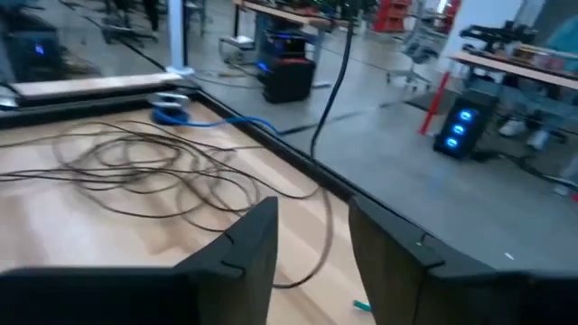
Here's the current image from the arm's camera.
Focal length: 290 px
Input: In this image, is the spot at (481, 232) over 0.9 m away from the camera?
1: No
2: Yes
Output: 2: Yes
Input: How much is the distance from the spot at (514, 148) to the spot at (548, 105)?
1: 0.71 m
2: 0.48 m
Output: 2: 0.48 m
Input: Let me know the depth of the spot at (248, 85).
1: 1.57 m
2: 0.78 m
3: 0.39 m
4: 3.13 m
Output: 4: 3.13 m
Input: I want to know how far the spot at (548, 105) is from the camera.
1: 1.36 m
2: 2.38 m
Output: 2: 2.38 m
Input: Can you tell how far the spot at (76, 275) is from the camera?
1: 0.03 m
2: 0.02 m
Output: 1: 0.03 m
